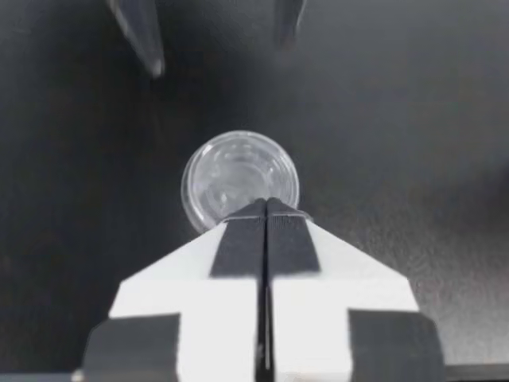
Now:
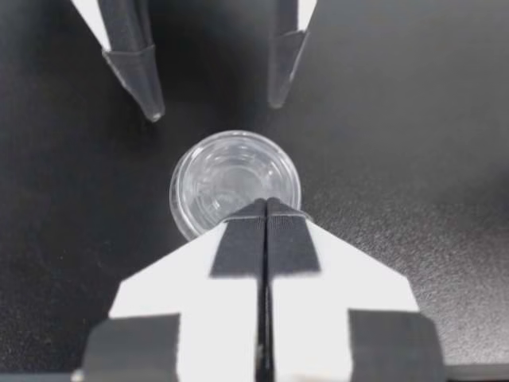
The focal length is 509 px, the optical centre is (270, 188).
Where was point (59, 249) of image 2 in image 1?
[81, 238]
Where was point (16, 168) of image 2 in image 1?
[43, 165]
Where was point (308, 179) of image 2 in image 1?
[306, 179]
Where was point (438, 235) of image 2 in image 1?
[424, 231]
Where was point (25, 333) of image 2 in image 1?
[51, 313]
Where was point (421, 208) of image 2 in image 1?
[409, 206]
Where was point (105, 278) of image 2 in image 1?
[122, 264]
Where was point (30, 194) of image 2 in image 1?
[56, 189]
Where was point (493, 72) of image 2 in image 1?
[475, 83]
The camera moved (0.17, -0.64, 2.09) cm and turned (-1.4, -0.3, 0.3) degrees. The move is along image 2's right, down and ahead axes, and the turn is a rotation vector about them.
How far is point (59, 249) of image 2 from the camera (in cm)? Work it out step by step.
Same point in image 1: (81, 238)
Lens distortion: small
Corrected for the turn = (81, 238) rotated by (1.4, 0.3, -0.3) degrees = (85, 226)
Disparity in x = 85 − 59 = 26 px
Pixels from centre = 85 − 270 = -185 px
Depth = (focal length × move right − pixels from centre × move ahead) / disparity = (509 × 0.17 − (-185) × 2.09) / 26 = (86.53 − (-386.65)) / 26 = 473.18 / 26 = 18.2 cm
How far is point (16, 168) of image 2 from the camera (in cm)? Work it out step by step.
Same point in image 1: (43, 165)
Lens distortion: small
Corrected for the turn = (43, 165) rotated by (1.4, 0.3, -0.3) degrees = (46, 154)
Disparity in x = 46 − 16 = 30 px
Pixels from centre = 46 − 270 = -224 px
Depth = (focal length × move right − pixels from centre × move ahead) / disparity = (509 × 0.17 − (-224) × 2.09) / 30 = (86.53 − (-468.16)) / 30 = 554.69 / 30 = 18.5 cm
